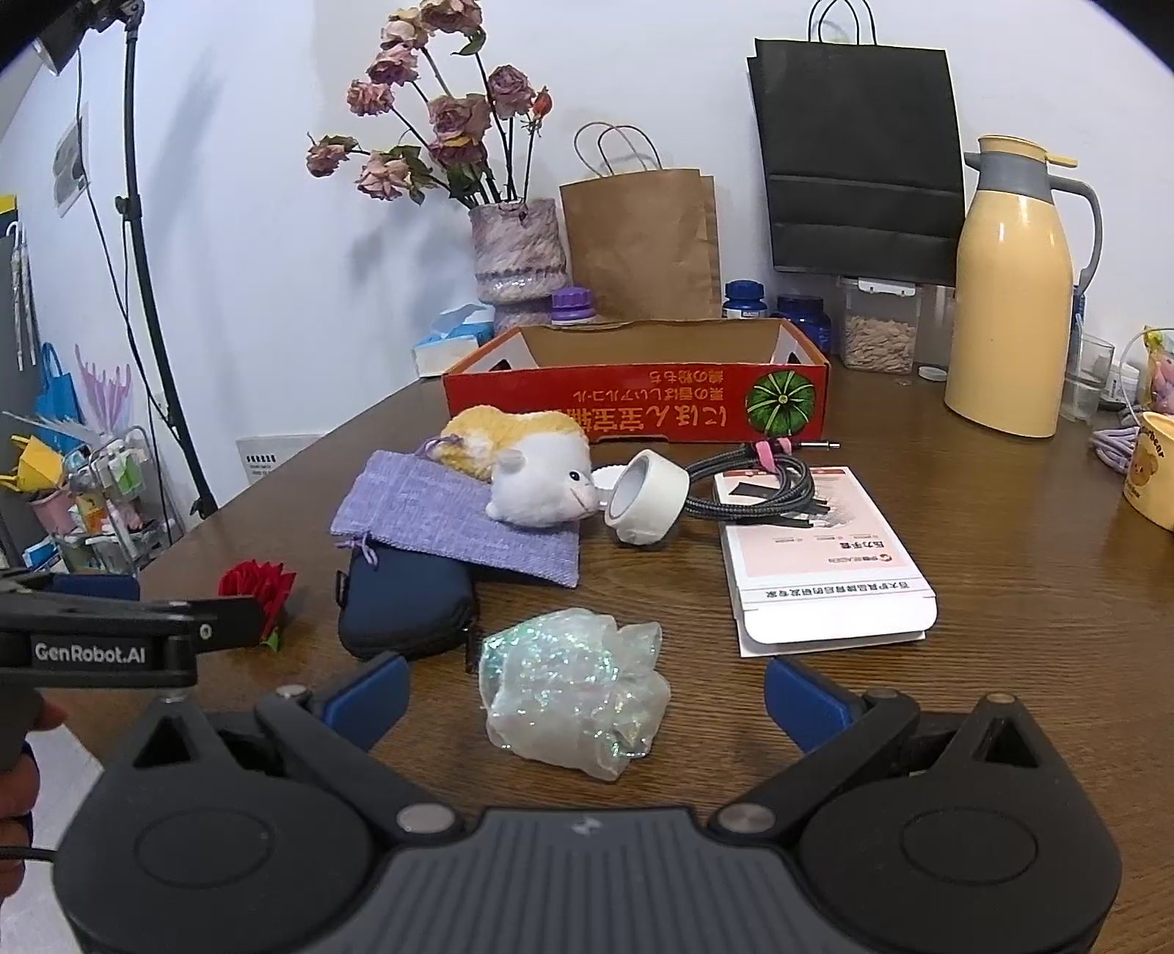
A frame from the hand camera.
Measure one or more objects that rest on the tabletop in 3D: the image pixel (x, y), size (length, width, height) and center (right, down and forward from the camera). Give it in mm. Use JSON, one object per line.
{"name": "iridescent plastic bag", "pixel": [571, 688], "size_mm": [65, 43, 58], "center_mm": [-5, 82, 177]}

